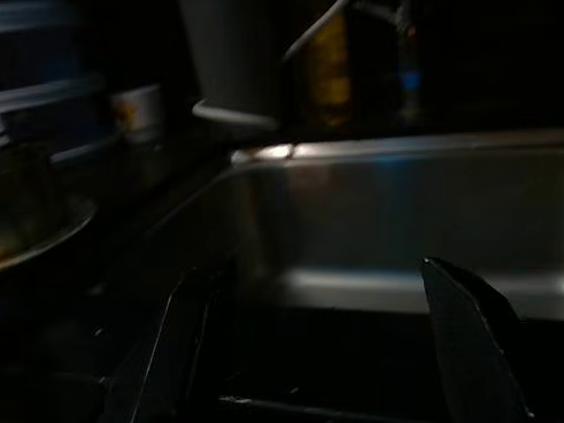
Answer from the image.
Seen from the camera, of pixel (515,140) and pixel (188,372) the further one is pixel (515,140).
The camera sees pixel (393,16) at a depth of 58 cm.
In the comparison between pixel (473,308) and pixel (344,97), the closer to the camera is pixel (473,308).
The straight-line distance between pixel (515,140) and pixel (393,16) is 22 cm.
